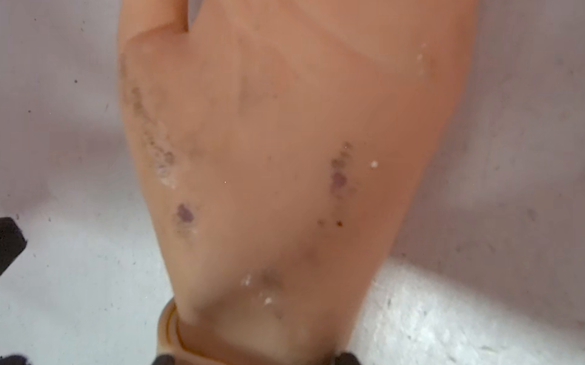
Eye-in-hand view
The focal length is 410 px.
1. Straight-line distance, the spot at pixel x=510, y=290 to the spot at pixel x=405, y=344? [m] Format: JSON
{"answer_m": 0.035}
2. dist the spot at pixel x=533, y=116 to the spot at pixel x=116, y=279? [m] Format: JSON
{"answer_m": 0.164}
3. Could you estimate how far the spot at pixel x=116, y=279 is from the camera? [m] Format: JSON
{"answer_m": 0.177}
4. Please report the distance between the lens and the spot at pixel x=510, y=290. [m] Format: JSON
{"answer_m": 0.116}
